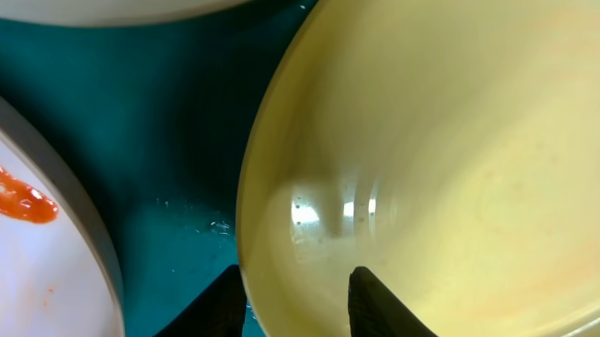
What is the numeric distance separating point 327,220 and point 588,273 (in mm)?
113

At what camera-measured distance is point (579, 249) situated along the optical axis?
125mm

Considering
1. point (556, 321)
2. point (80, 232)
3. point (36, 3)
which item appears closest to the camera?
point (36, 3)

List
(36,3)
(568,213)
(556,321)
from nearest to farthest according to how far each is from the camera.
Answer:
(36,3)
(568,213)
(556,321)

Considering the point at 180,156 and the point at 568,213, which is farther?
the point at 568,213

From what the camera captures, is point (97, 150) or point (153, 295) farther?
point (153, 295)

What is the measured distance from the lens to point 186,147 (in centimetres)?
9.6

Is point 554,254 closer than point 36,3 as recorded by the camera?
No

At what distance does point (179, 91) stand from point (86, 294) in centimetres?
7.7

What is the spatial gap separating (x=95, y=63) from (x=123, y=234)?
54 mm

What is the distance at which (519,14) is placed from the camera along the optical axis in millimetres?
87

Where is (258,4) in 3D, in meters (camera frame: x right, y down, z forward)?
(-0.011, -0.041, 0.081)

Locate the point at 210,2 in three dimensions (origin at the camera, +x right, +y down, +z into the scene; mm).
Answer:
(-22, -41, 78)

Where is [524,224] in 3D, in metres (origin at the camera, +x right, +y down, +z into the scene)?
(0.083, 0.021, 0.119)

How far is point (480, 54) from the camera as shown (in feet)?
0.30

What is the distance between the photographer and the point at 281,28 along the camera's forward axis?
0.273ft

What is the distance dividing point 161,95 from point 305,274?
0.07 meters

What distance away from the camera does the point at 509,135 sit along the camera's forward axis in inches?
4.10

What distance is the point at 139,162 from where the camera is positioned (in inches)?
3.78

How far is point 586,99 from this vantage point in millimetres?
101

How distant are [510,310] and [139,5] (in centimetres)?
17.4

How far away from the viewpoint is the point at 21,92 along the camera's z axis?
85 mm

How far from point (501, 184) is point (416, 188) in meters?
0.03
